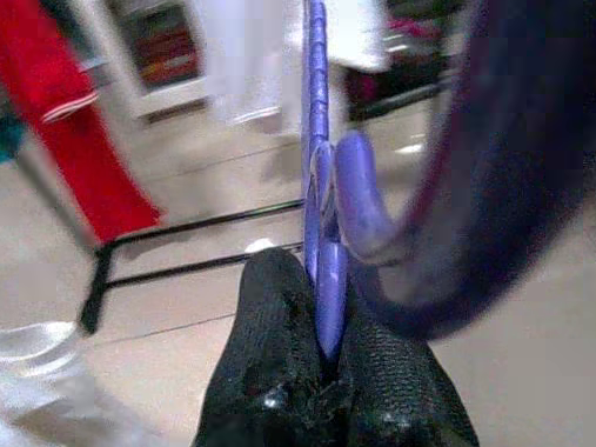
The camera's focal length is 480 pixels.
[request] Based on this photo, what's the distance between the spot at pixel <394, 301> and the spot at pixel <524, 269>? (in metres)
[reply] approx 0.016 m
[request] What depth does the camera see the spot at pixel <263, 111> at? (in metres)
[reply] Around 0.923 m.
[request] Quick check: how far is the spot at pixel <312, 292> from the spot at pixel <263, 111>? (in metres)
[reply] Approximately 0.879 m.
[request] What distance is the spot at pixel <524, 269> from the camera at? (in metres)
[reply] It's roughly 0.059 m from the lens.
